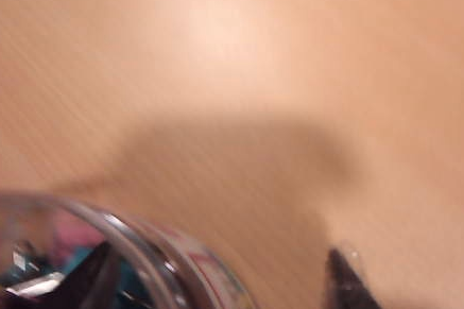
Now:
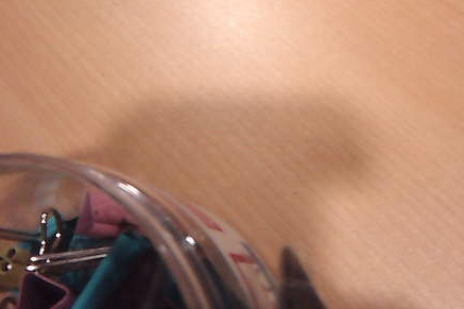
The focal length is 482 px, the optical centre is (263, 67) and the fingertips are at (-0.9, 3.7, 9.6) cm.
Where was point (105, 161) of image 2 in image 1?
[85, 191]
